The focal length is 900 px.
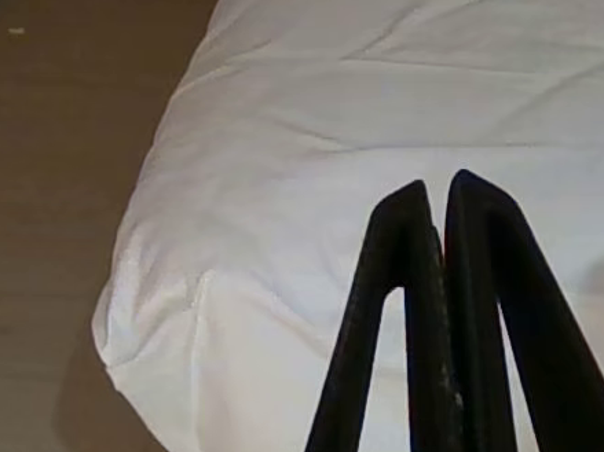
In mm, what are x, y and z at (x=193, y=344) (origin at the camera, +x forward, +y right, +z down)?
(466, -55, 61)

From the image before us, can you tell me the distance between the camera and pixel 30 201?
123.5cm

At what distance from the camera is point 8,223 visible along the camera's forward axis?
1212 mm

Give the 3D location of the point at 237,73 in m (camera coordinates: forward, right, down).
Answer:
(0.540, -0.037, -0.092)

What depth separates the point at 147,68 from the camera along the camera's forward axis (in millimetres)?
1404

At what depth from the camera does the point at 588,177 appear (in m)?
0.457

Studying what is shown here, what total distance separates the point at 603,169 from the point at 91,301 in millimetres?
783

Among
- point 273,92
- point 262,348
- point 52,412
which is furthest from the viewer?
point 52,412

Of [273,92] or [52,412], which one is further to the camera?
[52,412]

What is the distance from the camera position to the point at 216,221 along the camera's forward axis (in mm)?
462

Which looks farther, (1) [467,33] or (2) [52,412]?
(2) [52,412]

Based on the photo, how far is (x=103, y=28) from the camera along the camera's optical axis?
58.18 inches

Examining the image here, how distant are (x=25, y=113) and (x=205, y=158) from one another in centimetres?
94.6

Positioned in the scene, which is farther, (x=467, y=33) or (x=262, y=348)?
(x=467, y=33)

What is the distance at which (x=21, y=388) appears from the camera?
3.406ft

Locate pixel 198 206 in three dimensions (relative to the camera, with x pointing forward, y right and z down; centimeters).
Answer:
(47.0, -5.2, -1.0)

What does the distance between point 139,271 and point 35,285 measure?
709 mm

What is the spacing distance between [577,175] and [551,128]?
0.036 metres

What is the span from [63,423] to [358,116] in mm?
650

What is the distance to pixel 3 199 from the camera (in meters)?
1.240

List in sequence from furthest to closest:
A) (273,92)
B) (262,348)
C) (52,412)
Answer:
(52,412) > (273,92) > (262,348)

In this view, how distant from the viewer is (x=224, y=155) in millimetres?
487
